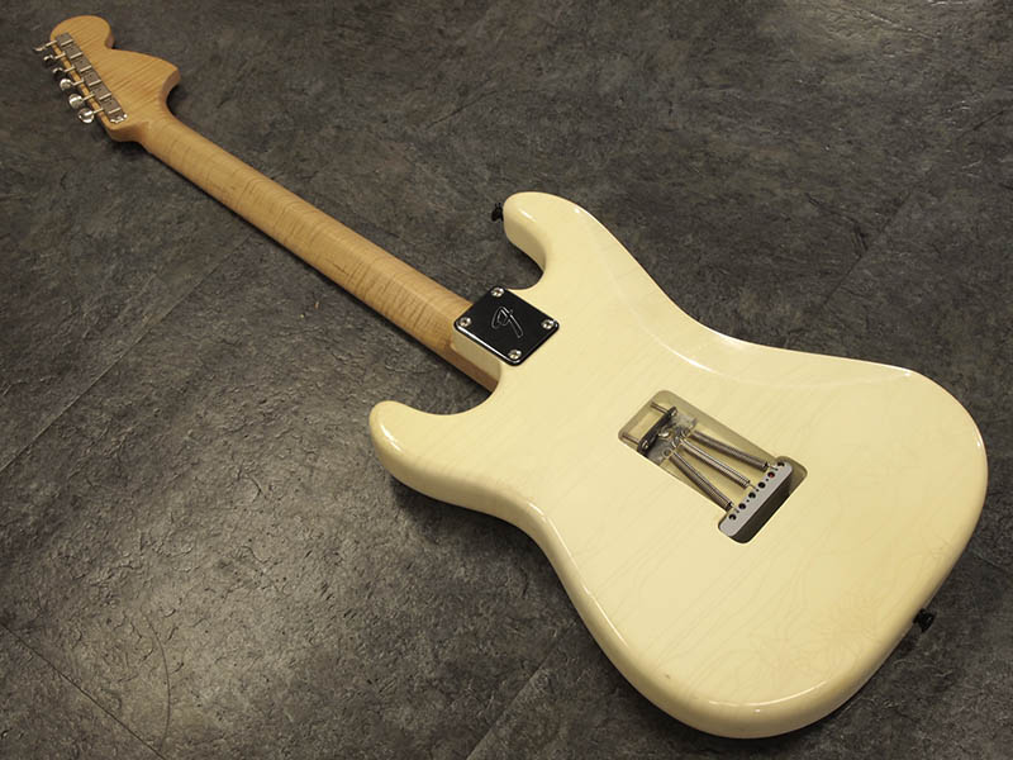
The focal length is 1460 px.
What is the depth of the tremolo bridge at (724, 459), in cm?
103.5
